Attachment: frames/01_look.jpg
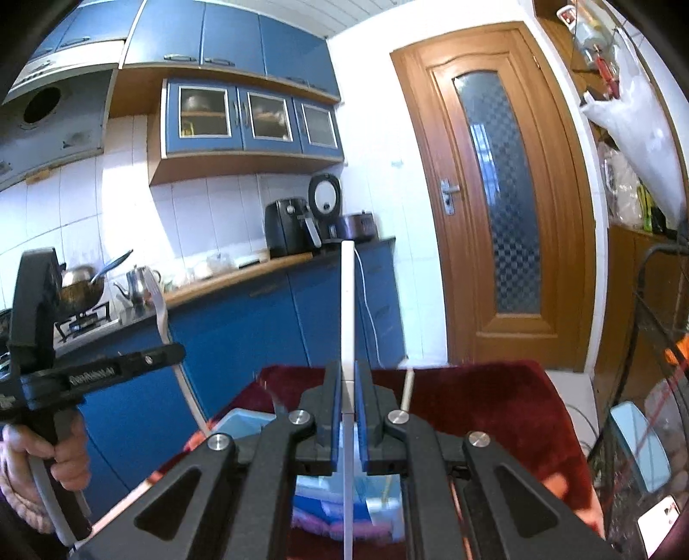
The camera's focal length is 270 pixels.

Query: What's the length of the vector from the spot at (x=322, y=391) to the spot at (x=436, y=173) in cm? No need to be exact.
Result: 138
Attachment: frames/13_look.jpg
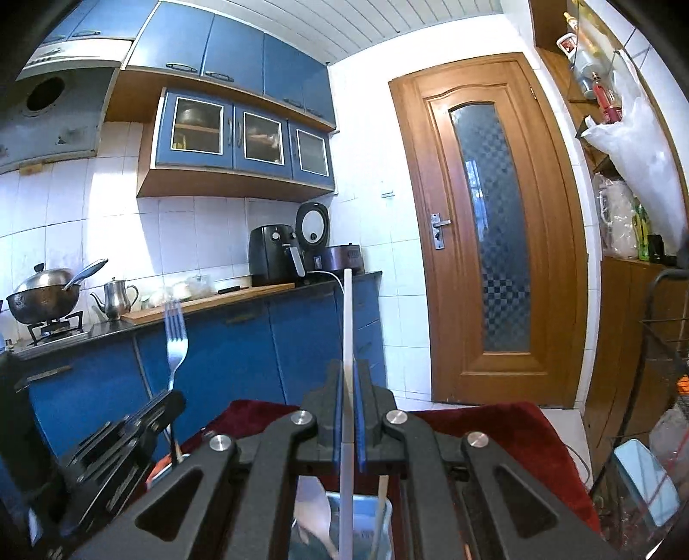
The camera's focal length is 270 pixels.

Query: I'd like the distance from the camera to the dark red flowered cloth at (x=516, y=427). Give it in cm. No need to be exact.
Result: 29
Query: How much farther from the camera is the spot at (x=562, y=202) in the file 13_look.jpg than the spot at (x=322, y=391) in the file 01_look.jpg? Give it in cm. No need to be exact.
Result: 76
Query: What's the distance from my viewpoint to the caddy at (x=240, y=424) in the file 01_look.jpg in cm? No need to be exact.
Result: 26
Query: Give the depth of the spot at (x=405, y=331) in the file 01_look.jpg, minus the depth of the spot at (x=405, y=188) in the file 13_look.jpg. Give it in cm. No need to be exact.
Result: 34
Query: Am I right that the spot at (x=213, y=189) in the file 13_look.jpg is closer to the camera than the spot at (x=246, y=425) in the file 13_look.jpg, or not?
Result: no
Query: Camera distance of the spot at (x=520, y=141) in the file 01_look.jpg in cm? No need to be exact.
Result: 88
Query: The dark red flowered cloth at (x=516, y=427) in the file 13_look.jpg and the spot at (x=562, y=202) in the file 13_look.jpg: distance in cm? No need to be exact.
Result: 114
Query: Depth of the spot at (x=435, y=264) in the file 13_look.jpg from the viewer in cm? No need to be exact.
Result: 128
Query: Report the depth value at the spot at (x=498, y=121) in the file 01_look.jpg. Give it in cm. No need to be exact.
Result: 90
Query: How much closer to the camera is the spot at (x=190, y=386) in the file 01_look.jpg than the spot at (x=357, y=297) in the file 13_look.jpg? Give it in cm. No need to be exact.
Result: 69
